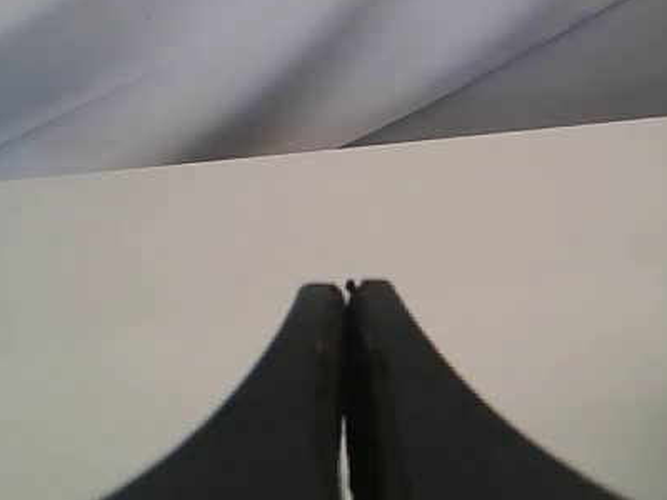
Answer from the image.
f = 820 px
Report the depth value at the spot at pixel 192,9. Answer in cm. 82.7
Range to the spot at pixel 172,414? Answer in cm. 45.2
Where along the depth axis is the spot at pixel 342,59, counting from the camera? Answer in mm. 900
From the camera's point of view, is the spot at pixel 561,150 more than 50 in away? no
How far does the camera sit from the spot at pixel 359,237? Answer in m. 0.590
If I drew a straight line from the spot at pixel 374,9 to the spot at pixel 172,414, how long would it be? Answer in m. 0.560
